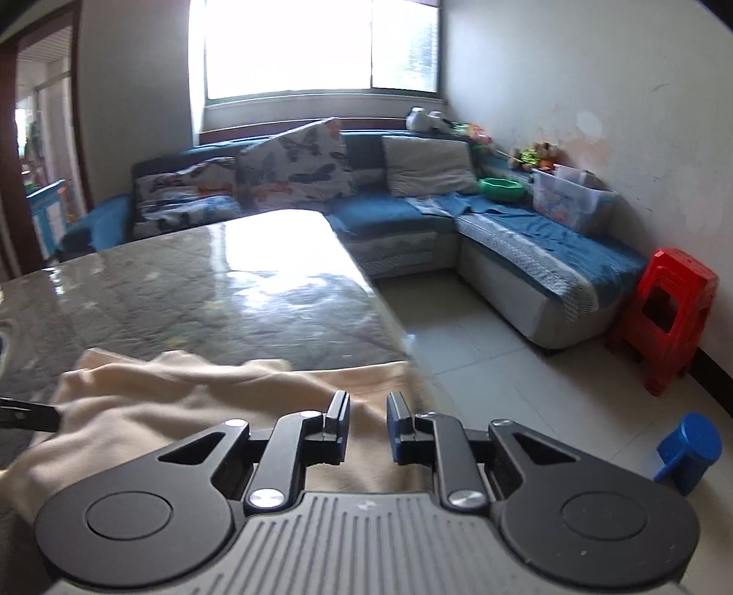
[request] Is the separation between the spot at 341,356 and the camera under 0.1 meters?
A) No
B) Yes
[reply] A)
[request] Which sits further from the lens, the spot at 629,213 or the spot at 477,154?
A) the spot at 477,154
B) the spot at 629,213
[reply] A)
[request] is the spot at 103,163 further away than 1 meter from cam
A) Yes
B) No
[reply] A)
[request] What distance is there between the spot at 341,356 and the spot at 103,163?
A) 3.6 meters
B) 2.3 meters
[reply] B)
[request] What's the camera depth reading for the spot at 472,188?
A) 0.6 meters
B) 1.9 meters
C) 1.1 meters
[reply] B)
[request] Could you estimate how far the spot at 573,397 is from the camera?
A) 1.1 meters
B) 0.7 meters
[reply] A)
[request] Let me know the depth of the spot at 529,267.
A) 1.2 meters
B) 2.2 meters
[reply] A)
